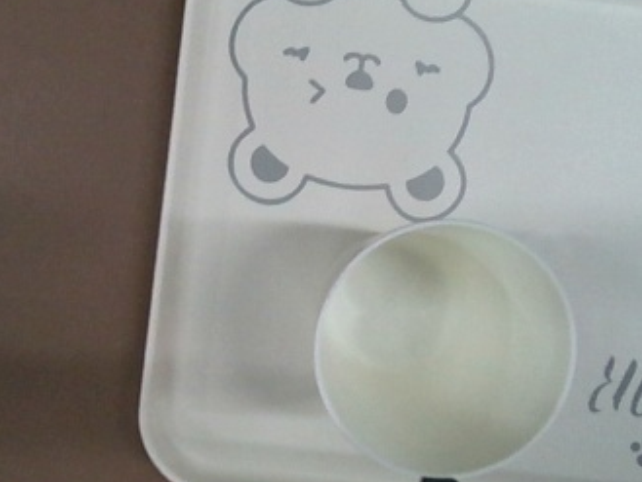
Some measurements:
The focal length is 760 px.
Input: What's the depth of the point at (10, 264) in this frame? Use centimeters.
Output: Around 29.1 cm.
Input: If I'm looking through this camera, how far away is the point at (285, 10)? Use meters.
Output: Around 0.293 m.
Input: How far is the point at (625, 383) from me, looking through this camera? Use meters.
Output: Around 0.320 m.
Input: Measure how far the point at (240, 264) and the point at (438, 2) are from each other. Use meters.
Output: Around 0.128 m.
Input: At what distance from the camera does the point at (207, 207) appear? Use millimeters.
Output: Around 295 mm.
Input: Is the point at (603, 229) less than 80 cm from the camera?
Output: Yes.
